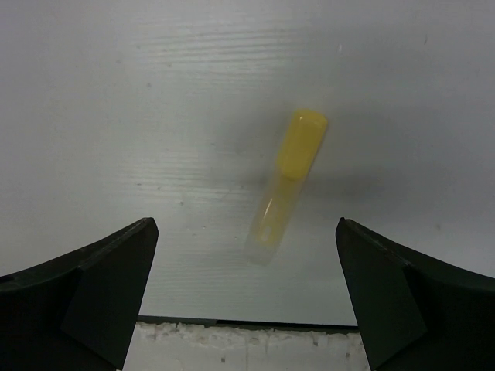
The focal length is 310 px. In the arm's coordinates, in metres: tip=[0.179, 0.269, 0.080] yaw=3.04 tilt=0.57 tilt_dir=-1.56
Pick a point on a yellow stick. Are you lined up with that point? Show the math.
Yellow stick: at (286, 185)
Where the gripper would land: (254, 182)
Gap right in the picture ≈ 0.023 m
Gap up in the picture ≈ -0.002 m
Picture right, in the arm's axes = (cos(yaw), sin(yaw)) = (cos(3.04), sin(3.04)) = (-0.995, 0.101)
Picture up, in the arm's axes = (-sin(yaw), cos(yaw)) = (-0.101, -0.995)
Move = gap right × picture right + gap up × picture up = 0.023 × (-0.995, 0.101) + (-0.002) × (-0.101, -0.995) = (-0.023, 0.004) m
Target = tip + move = (0.179, 0.269) + (-0.023, 0.004) = (0.156, 0.273) m
Length of the move = √((-0.023)² + 0.004²) = 0.023 m
Lined up (within 0.02 m)? 0.023 ≥ 0.02, so no
